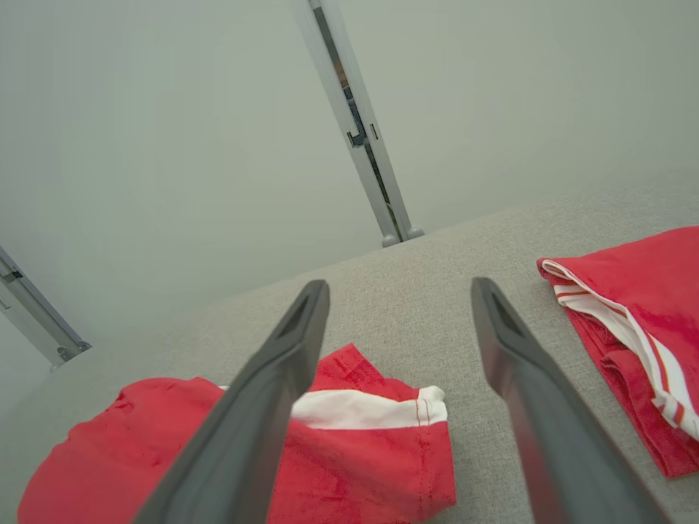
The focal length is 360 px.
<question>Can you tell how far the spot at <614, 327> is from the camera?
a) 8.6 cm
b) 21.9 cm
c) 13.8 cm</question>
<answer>b)</answer>
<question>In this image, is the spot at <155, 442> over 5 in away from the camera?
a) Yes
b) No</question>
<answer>a)</answer>
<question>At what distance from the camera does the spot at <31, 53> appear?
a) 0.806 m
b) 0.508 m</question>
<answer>a)</answer>
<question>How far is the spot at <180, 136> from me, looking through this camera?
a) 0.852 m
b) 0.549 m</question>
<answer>a)</answer>
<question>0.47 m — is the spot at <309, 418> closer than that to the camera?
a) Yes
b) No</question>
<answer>a)</answer>
